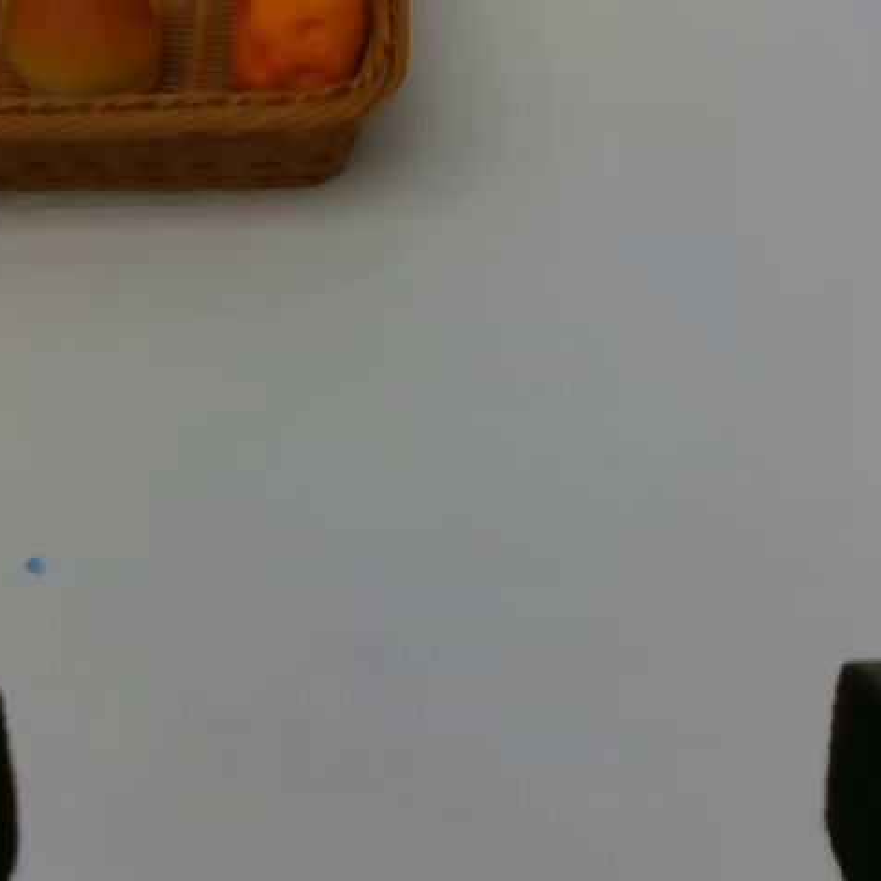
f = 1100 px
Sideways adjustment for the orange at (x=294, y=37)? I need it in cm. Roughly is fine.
4 cm to the left
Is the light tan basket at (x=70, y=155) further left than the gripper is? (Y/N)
Y
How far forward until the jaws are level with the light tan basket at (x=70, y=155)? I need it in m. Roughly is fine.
0.37 m
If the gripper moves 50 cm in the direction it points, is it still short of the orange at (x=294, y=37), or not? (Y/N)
N
